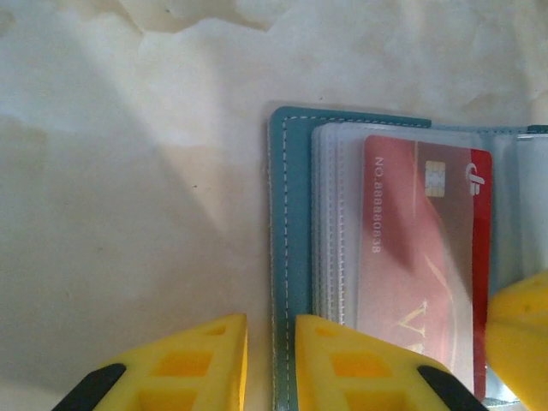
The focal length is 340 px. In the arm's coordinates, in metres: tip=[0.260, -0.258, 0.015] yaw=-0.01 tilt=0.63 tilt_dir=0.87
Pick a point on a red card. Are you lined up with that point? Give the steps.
Red card: at (426, 190)
Spot straight below the gripper: (270, 330)
Offset right in the picture ~ 0.048 m
Offset up in the picture ~ 0.040 m
Picture right, in the arm's axes = (cos(yaw), sin(yaw)) = (cos(-0.01), sin(-0.01)) = (1.000, -0.010)
Picture up, in the arm's axes = (-sin(yaw), cos(yaw)) = (0.010, 1.000)
Move = offset right * picture right + offset up * picture up = 0.048 * (1.000, -0.010) + 0.040 * (0.010, 1.000) = (0.048, 0.040) m
Goal = tip + move = (0.260, -0.258) + (0.048, 0.040) = (0.308, -0.218) m
Length of the move = sqrt(0.048**2 + 0.040**2) = 0.062 m
Lined up (within 0.02 m)? 0.062 >= 0.02, so no
